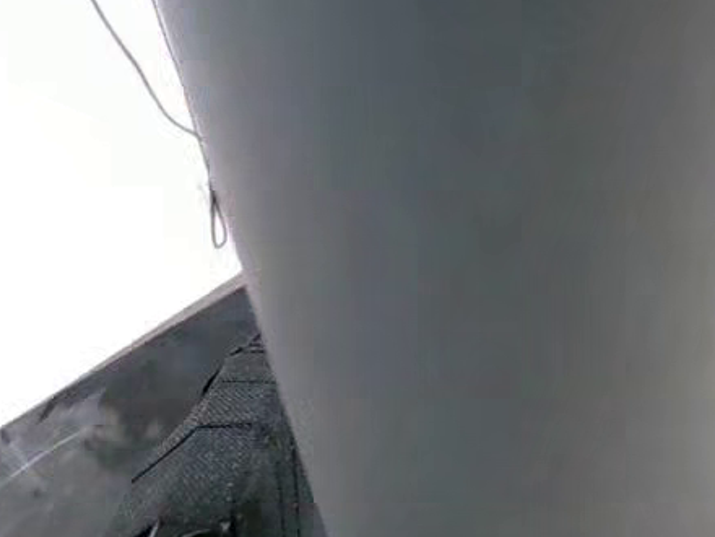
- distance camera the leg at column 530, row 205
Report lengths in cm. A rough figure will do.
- around 4 cm
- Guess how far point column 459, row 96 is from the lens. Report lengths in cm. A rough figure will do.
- around 4 cm
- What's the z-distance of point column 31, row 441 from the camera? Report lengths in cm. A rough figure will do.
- around 29 cm
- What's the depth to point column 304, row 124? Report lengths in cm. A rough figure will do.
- around 4 cm
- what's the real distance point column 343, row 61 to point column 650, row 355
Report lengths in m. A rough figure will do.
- around 0.03 m
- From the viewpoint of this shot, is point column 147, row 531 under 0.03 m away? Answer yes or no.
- no
